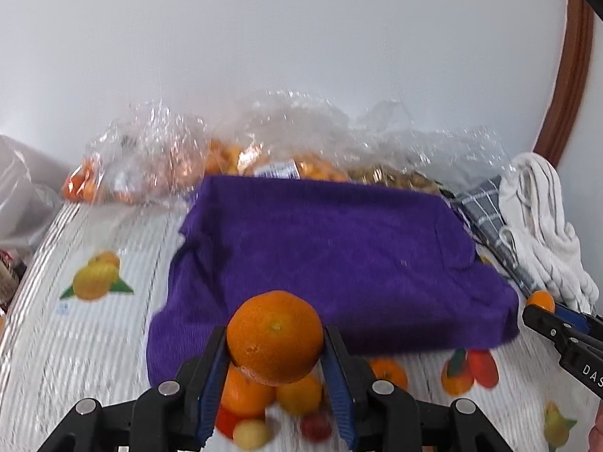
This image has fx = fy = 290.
the brownish-yellow round fruit at pixel x=275, y=332 real width: 0.038 m
the purple towel at pixel x=386, y=265 camera distance: 0.299 m
range to the small red fruit at pixel x=316, y=430: 0.170 m
